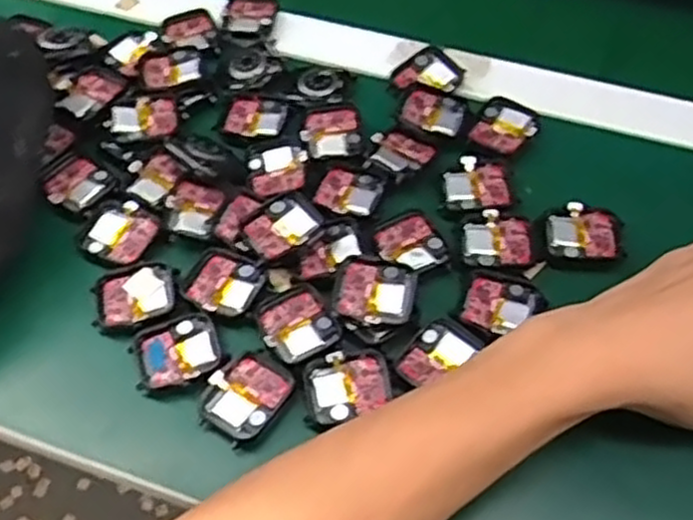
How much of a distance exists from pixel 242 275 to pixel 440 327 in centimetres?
11.4

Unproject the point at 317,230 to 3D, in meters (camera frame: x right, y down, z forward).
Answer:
(-0.016, -0.016, 0.444)

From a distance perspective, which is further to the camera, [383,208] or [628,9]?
[628,9]

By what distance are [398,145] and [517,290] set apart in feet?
0.402

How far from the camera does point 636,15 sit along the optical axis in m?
0.550

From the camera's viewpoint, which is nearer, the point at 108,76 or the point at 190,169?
the point at 190,169

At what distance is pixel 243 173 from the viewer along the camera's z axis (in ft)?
1.558

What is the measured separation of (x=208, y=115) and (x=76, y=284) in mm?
135

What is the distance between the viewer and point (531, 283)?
42.7 centimetres

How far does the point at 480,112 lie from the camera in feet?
1.635

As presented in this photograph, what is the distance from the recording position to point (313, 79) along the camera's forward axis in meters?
0.524

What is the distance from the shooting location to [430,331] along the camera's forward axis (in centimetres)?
41.4

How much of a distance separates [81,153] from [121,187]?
0.129ft

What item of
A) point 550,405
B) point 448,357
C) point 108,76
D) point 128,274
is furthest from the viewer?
point 108,76

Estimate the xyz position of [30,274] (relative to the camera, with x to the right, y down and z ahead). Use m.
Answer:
(-0.186, 0.009, 0.477)

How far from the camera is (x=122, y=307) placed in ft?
1.435

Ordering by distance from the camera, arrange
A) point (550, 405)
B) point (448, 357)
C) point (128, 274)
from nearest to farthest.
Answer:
1. point (550, 405)
2. point (448, 357)
3. point (128, 274)

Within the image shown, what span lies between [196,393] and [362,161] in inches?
6.70

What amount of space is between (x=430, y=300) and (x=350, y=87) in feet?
0.583

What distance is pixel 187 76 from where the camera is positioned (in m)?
0.524

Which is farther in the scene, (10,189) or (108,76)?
(108,76)

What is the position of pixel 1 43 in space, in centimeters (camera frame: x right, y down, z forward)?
(-21.6, -13.5, 50.6)

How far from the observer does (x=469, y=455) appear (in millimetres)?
337
